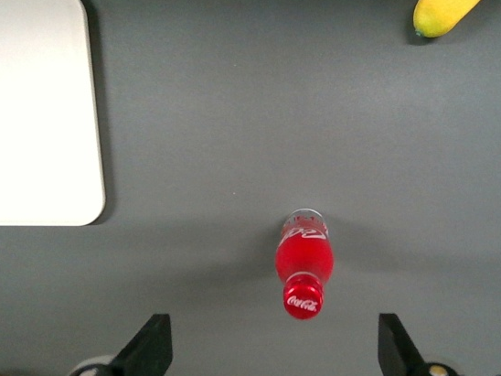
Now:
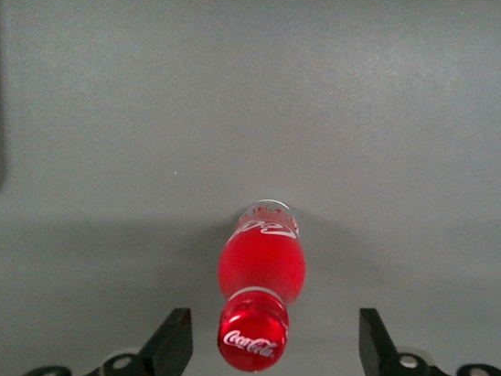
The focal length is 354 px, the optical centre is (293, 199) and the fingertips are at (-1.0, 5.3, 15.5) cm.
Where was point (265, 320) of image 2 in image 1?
[310, 289]
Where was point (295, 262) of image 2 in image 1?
[327, 256]
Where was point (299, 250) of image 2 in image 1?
[329, 248]
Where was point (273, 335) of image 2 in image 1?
[315, 297]
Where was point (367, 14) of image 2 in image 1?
[369, 63]
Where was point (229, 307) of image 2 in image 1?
[289, 284]
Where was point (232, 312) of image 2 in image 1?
[290, 286]
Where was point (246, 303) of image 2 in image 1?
[298, 281]
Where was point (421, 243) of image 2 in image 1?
[426, 234]
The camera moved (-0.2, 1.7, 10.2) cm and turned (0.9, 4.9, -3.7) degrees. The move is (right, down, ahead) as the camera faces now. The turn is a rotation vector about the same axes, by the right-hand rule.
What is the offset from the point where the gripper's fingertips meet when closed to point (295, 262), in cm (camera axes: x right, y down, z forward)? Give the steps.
In image 1: (327, 256)
Lens distortion: small
With the camera's turn undone = (327, 256) rotated by (-0.9, -4.9, 3.7) degrees = (293, 263)
Shift in x = 293 - 295 = -2 px, too small to triangulate
Depth ≈ 19.7 cm
Right of the camera = (x - centre x) * depth / focal length = (295 - 293) * 19.7 / 354 = 0.1 cm
Down from the camera = (y - centre y) * depth / focal length = (262 - 199) * 19.7 / 354 = 3.5 cm
From the fingertips = (right, down, depth) - fingertips = (0.1, 3.5, 19.7) - (-1.0, 5.3, 15.5) = (1.1, -1.8, 4.2) cm
Is that point where the fingertips would close? no
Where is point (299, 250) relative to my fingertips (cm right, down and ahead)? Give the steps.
In image 1: (329, 248)
Lens distortion: small
With the camera's turn undone = (329, 248) rotated by (-0.9, -4.9, 3.7) degrees = (295, 255)
Shift in y = 255 - 250 = 5 px, too small to triangulate
Depth ≈ 20.9 cm
Right of the camera = (x - centre x) * depth / focal length = (299 - 293) * 20.9 / 354 = 0.4 cm
Down from the camera = (y - centre y) * depth / focal length = (250 - 199) * 20.9 / 354 = 3.0 cm
From the fingertips = (right, down, depth) - fingertips = (0.4, 3.0, 20.9) - (-1.0, 5.3, 15.5) = (1.4, -2.3, 5.4) cm
Is that point where the fingertips would close? no
